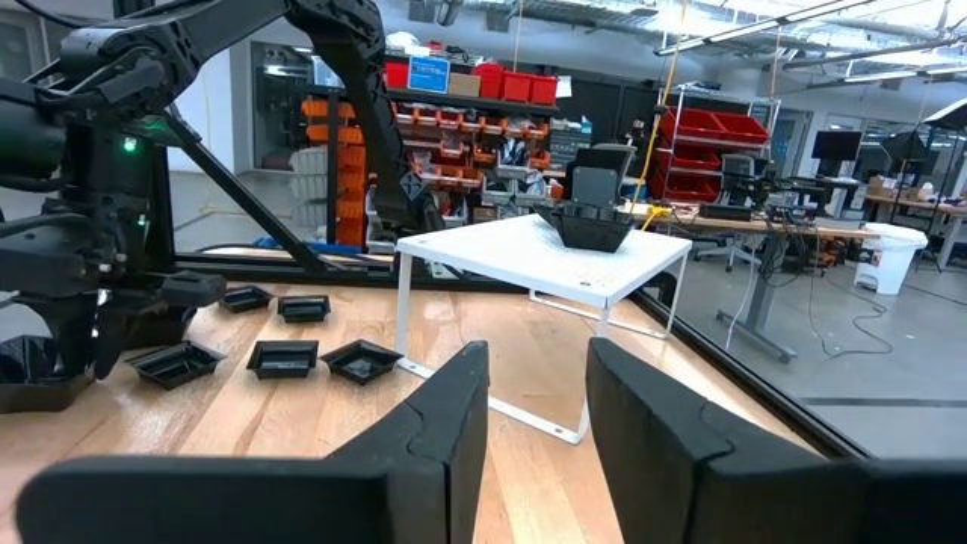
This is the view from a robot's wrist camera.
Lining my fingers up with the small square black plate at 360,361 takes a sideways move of 14 centimeters to the left.
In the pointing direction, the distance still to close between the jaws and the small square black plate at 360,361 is 35 centimeters.
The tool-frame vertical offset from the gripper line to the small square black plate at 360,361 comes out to 21 centimeters down.
